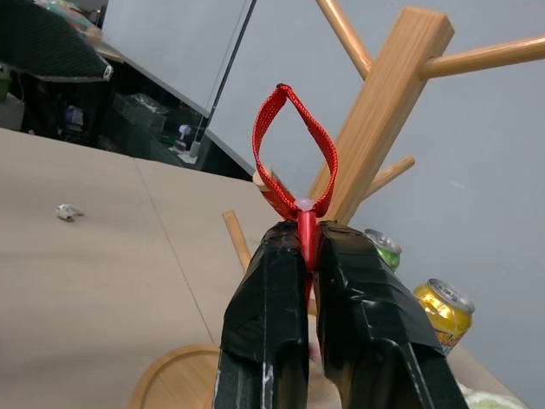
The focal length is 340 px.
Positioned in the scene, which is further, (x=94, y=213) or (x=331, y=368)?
(x=94, y=213)

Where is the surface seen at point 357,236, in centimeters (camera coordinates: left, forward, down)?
(-2.0, 8.3, 0.8)

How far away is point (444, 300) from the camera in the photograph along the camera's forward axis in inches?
13.70

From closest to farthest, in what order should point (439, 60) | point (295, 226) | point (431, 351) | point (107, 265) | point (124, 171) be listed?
point (431, 351), point (295, 226), point (439, 60), point (107, 265), point (124, 171)

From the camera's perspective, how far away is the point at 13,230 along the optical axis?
33.2 cm

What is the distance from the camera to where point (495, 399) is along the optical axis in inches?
13.17

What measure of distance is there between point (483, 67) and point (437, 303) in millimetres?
269

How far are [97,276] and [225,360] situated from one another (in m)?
0.32

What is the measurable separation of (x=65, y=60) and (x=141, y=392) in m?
0.21

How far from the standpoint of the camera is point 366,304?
0.06 meters

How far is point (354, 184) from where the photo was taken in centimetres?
16.1

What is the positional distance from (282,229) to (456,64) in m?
0.12

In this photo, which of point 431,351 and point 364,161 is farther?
point 364,161

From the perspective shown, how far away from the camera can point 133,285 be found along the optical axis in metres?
0.34

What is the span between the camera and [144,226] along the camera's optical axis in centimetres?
44.3

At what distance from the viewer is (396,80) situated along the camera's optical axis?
15.8 cm

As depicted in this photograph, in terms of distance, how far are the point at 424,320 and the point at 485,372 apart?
0.57 meters

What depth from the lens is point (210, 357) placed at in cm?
28.2

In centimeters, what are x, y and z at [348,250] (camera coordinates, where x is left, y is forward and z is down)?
(-1.7, 7.4, 1.0)

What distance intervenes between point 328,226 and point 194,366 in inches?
9.03

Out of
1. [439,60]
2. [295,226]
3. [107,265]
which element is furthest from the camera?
[107,265]

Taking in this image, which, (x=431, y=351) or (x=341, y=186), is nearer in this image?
(x=431, y=351)

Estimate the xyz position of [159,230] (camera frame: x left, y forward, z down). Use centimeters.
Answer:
(14.9, 45.1, 3.4)
